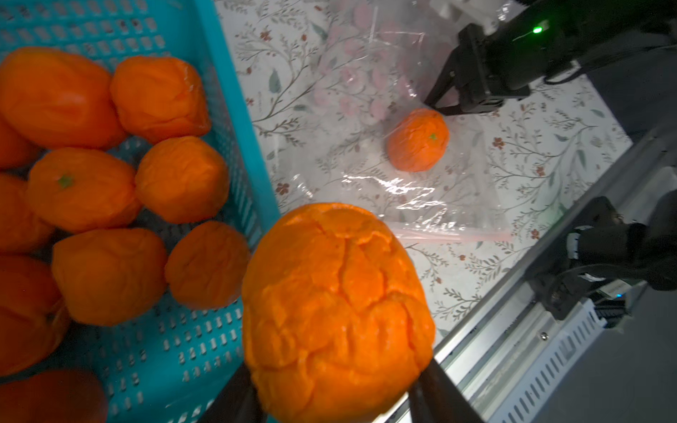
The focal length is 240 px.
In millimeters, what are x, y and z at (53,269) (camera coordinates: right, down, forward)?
(-191, 37, 160)

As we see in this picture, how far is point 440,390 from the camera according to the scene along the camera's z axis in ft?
0.222

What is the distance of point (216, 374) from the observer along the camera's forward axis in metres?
0.218

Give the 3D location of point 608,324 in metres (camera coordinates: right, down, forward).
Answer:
(0.376, 0.147, 0.335)

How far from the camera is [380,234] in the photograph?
82 mm

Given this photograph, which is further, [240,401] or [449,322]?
[449,322]

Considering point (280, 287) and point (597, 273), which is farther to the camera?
point (597, 273)

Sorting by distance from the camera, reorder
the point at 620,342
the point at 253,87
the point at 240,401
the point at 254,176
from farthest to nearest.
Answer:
the point at 620,342
the point at 253,87
the point at 254,176
the point at 240,401

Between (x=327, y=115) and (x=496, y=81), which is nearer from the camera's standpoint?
(x=496, y=81)

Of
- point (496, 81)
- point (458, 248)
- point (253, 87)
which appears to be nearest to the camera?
point (496, 81)

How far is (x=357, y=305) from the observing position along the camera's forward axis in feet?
0.217

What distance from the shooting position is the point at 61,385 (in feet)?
0.529

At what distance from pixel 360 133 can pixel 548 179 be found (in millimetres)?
295

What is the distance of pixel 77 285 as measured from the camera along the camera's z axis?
0.157 m

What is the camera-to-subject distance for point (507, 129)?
35.8 cm

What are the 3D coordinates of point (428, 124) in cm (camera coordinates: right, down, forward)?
(9.8, -8.9, 26.2)

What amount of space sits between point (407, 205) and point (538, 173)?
0.224m

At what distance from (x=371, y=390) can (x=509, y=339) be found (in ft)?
1.073

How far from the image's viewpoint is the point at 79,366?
0.648 ft

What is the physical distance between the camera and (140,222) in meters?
0.224

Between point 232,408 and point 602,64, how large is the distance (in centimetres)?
30.8

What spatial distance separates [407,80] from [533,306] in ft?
1.070

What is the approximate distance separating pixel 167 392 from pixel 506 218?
1.371ft
